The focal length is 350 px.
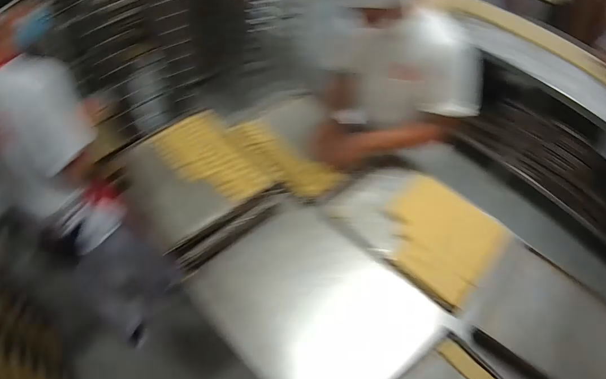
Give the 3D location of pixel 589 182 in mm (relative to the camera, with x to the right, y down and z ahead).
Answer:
(1640, -35, 1499)

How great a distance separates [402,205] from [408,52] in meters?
0.42

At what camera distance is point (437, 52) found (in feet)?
2.77

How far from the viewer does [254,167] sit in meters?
0.94

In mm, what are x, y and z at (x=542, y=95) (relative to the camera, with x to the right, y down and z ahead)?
(1271, -504, 1486)

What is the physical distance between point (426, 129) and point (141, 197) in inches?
35.05

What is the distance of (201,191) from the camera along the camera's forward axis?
845 millimetres

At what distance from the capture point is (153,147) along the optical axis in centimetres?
100.0

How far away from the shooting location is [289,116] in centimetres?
120.3

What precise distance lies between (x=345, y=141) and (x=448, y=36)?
0.42 meters

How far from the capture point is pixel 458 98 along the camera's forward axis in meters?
0.87

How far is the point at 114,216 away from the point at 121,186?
0.10 m

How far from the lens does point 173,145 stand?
98.3cm

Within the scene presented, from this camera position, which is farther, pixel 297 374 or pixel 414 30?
pixel 414 30

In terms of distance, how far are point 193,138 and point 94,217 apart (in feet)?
1.32

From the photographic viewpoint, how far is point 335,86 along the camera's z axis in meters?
1.25

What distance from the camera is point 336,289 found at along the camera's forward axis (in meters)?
0.78

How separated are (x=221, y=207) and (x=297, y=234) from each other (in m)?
0.20

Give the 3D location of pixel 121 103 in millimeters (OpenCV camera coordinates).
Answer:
(-1094, -506, 1834)
